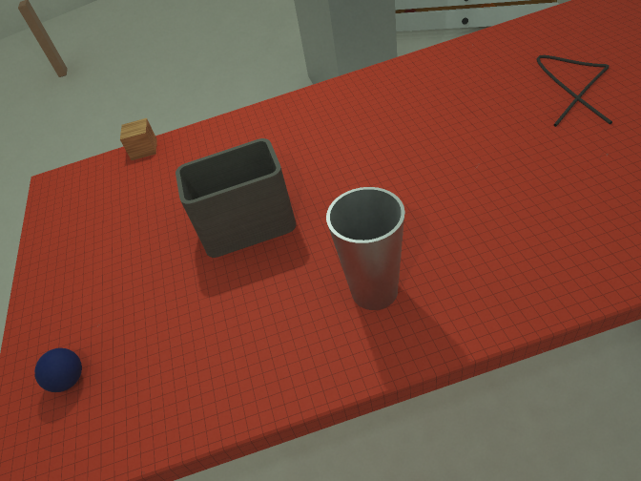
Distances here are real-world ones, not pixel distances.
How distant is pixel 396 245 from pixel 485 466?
85.2 centimetres

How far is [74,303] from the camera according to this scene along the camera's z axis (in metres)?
0.556

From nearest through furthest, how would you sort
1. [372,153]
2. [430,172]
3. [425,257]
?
[425,257] → [430,172] → [372,153]

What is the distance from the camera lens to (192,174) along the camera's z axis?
0.560 metres

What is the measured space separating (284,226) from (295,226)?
0.017 m

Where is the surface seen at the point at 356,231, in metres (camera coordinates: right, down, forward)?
(0.034, -0.009, 0.476)

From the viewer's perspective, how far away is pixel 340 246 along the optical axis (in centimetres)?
42.4

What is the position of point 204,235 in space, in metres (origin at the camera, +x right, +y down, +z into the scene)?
(-0.128, -0.006, 0.542)

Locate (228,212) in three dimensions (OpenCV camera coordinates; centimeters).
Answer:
(-9.9, -3.0, 52.9)

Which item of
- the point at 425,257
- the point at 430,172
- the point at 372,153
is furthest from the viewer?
the point at 372,153

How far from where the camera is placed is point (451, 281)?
19.77 inches

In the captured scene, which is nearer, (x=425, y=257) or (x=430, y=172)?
(x=425, y=257)

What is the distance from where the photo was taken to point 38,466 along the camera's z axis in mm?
434

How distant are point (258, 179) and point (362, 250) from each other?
0.523ft

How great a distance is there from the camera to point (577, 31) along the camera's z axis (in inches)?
29.95

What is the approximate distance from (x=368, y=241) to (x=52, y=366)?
0.318 metres

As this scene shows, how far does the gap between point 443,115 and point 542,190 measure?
7.12 inches

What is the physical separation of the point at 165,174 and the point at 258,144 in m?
0.199

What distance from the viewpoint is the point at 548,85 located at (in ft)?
2.252

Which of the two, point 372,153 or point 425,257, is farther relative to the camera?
point 372,153

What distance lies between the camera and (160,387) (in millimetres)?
469

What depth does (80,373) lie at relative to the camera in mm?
478

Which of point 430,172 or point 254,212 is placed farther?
point 430,172
